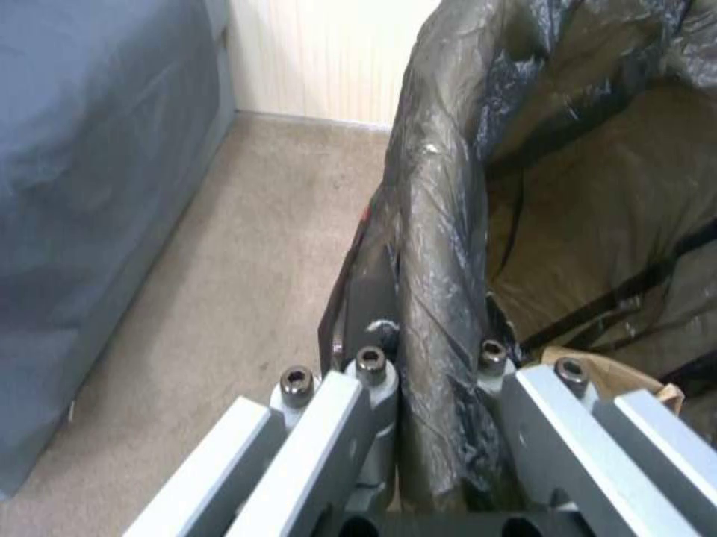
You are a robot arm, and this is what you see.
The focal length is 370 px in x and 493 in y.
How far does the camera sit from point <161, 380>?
57.5 cm
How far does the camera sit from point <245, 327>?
63.0 cm
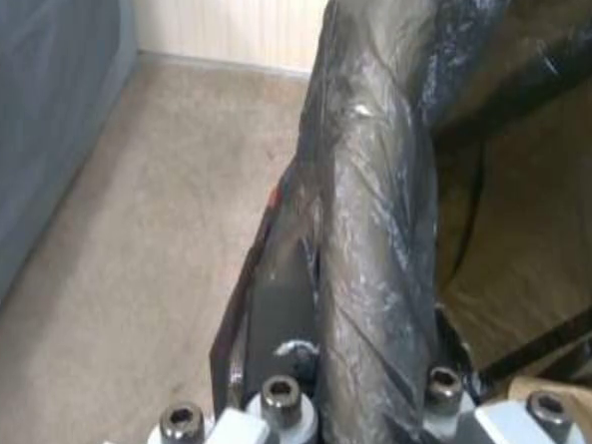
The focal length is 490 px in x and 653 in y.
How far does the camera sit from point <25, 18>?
56.2 cm
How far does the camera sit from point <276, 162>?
84.5 cm
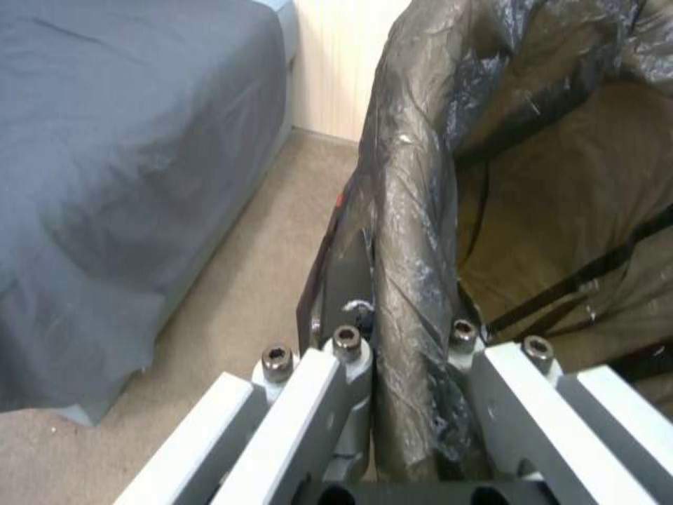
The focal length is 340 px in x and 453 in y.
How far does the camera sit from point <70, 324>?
36.6 cm
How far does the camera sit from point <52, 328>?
35.5 cm
